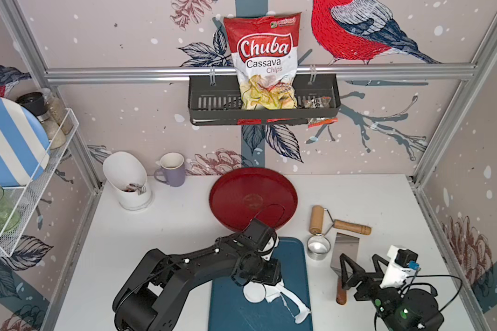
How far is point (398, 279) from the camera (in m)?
0.690
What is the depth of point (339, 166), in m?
1.257
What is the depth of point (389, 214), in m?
1.143
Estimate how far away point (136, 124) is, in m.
1.116
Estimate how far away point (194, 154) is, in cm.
121.0
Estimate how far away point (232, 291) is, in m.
0.949
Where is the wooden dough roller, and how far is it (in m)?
(317, 212), 1.115 m
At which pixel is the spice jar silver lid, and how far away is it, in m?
(58, 122), 0.868 m
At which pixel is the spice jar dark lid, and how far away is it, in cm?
(36, 105), 80.3 cm
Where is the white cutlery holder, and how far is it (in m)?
(127, 173), 1.098 m
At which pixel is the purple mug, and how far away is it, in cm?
(173, 163), 118.0 cm
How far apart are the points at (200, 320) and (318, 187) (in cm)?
62.0
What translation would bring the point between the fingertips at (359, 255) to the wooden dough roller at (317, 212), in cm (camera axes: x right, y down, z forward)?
-2.7, -9.7, 31.9
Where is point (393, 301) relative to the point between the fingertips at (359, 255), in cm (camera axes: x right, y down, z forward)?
3.0, 7.8, -11.2
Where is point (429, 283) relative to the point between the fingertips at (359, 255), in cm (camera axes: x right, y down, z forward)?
7.3, 2.9, -16.6
